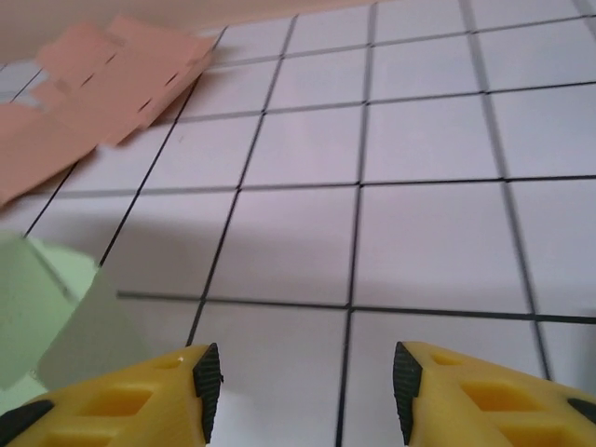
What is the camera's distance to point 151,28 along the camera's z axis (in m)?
0.491

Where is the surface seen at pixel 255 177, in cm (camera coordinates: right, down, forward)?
(-3.5, -4.2, 31.0)

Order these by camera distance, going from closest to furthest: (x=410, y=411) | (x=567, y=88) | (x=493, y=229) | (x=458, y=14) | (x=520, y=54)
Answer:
(x=410, y=411), (x=493, y=229), (x=567, y=88), (x=520, y=54), (x=458, y=14)

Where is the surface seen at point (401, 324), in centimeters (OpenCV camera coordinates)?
(6.0, 5.6, 21.0)

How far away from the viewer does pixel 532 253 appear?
0.217m

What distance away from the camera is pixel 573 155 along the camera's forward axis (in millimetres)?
252

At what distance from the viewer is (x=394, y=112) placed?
32.0 centimetres

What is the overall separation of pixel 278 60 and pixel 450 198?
0.875 ft

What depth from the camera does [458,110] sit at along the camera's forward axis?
0.304m

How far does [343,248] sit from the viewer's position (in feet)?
0.818

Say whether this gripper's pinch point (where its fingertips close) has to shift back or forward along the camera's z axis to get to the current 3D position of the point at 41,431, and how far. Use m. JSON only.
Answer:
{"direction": "back", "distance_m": 0.037}

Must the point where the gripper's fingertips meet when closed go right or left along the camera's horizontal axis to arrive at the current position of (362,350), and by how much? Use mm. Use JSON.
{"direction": "right", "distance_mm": 34}

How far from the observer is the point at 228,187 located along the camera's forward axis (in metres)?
0.310

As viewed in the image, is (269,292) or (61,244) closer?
(269,292)

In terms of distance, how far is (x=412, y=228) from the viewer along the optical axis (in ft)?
0.808

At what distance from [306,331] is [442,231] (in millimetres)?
109

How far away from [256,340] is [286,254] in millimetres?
62

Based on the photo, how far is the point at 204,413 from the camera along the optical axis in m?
0.083

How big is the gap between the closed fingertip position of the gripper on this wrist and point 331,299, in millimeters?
138

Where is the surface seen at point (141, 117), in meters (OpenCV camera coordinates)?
(-0.171, -0.119, 0.399)

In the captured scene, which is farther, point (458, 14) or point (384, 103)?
point (458, 14)

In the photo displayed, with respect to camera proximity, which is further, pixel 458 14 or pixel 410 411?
pixel 458 14

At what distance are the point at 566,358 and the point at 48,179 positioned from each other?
455 millimetres

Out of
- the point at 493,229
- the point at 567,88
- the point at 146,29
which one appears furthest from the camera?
the point at 146,29

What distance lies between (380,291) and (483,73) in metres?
0.233

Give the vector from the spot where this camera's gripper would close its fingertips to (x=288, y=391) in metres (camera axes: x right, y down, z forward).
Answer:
(-0.007, 0.056, 0.109)

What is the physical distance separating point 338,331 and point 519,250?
4.71 inches
